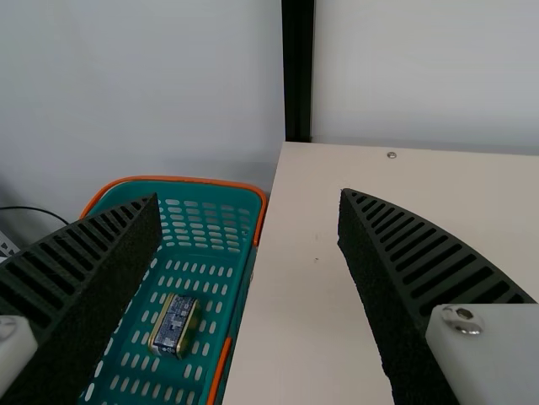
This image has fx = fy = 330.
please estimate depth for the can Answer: 52.3 centimeters
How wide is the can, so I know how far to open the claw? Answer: 6.9 centimeters
